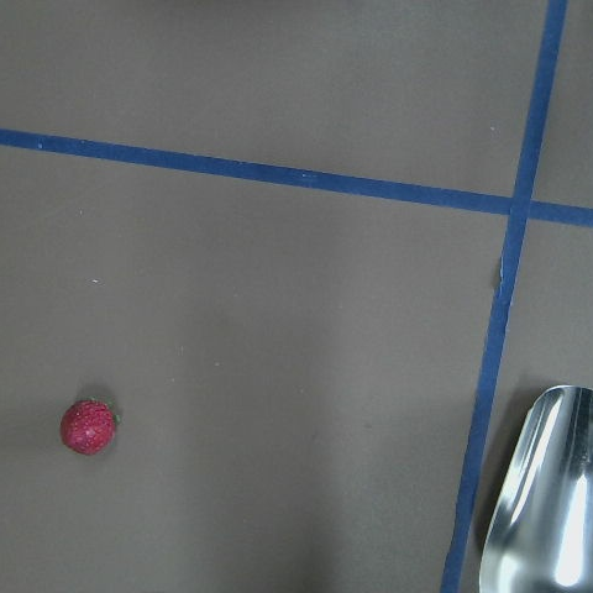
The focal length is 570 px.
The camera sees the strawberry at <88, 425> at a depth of 33 centimetres.
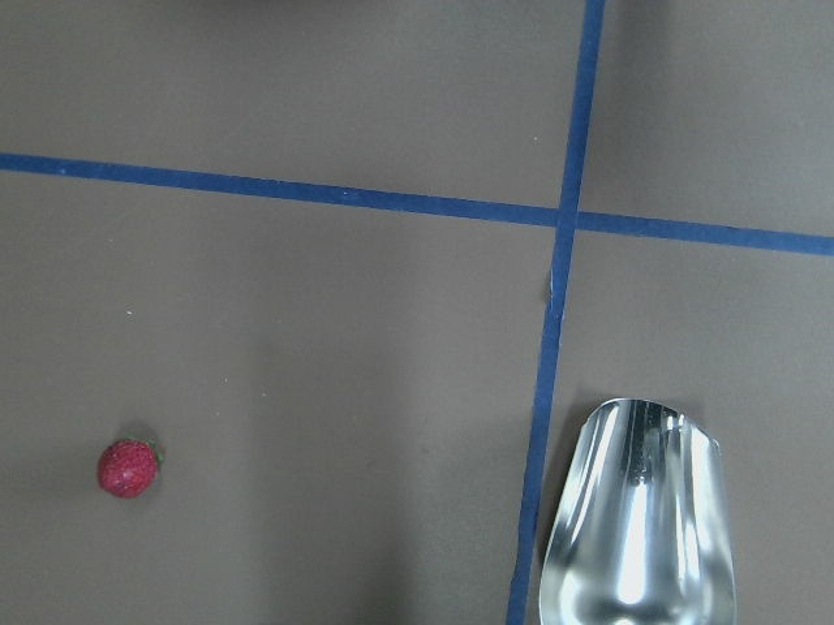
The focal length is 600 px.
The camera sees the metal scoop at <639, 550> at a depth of 32 centimetres.
